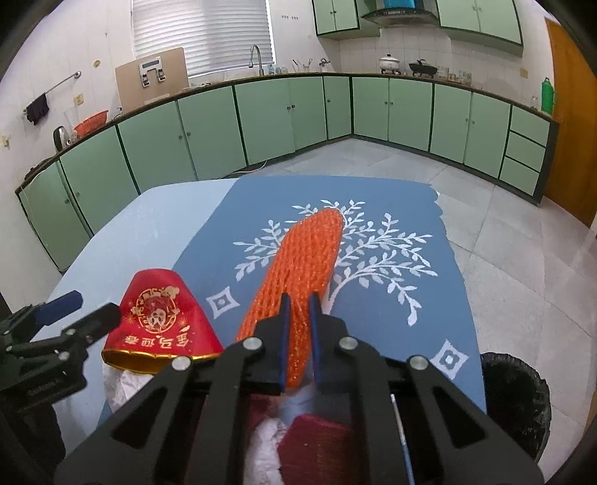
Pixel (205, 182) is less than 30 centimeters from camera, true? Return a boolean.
false
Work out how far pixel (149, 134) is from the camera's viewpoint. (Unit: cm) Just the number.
110.8
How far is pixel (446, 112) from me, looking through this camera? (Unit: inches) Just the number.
55.6
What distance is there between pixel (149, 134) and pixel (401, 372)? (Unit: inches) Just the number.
64.2
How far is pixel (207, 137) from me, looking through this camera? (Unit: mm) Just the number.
1397
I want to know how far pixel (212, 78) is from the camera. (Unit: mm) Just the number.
1264
